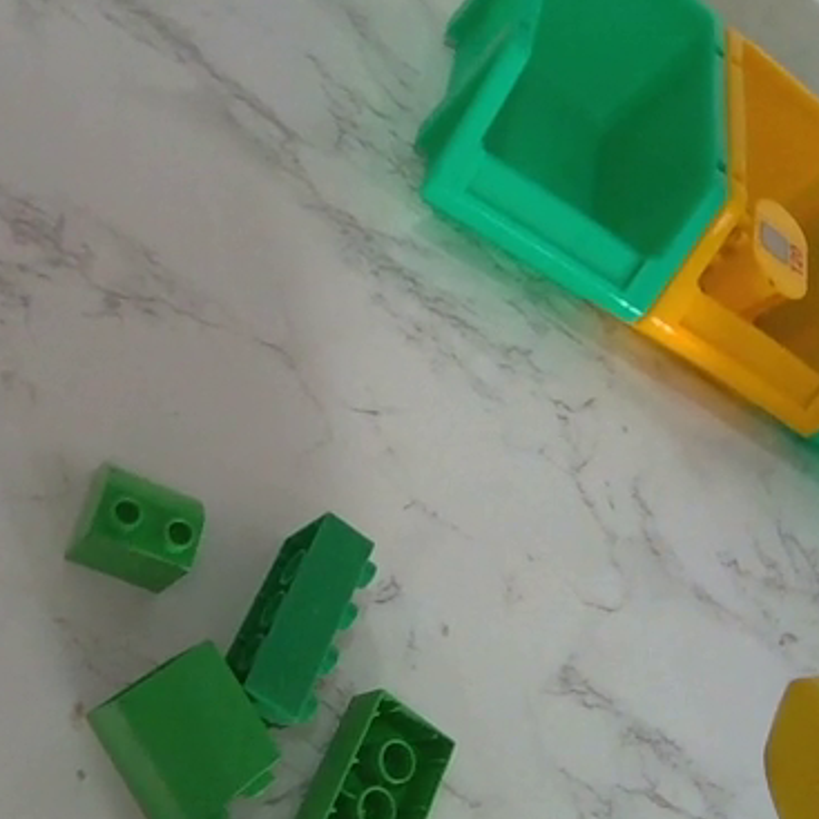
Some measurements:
After an up-down flip of the picture, where would the square green brick at pixel 139,530 sit relative to the long green lego at pixel 284,652: left or right? left
If the box drawn around the long green lego at pixel 284,652 is expanded until it covers the square green brick at pixel 139,530 too, which vertical edge of the box stays where it was, the left or right one? right
